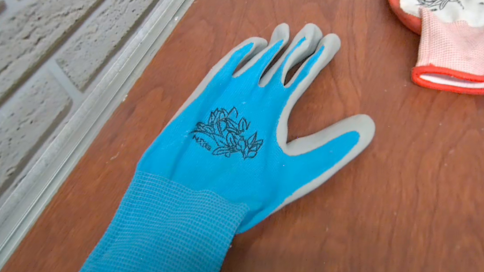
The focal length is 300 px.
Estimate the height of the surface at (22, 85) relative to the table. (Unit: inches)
0.7 inches
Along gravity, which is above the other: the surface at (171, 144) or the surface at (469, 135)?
The surface at (171, 144)
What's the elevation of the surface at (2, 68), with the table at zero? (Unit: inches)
1.4 inches
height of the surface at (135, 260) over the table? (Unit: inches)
0.7 inches
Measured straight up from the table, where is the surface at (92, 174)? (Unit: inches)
0.0 inches
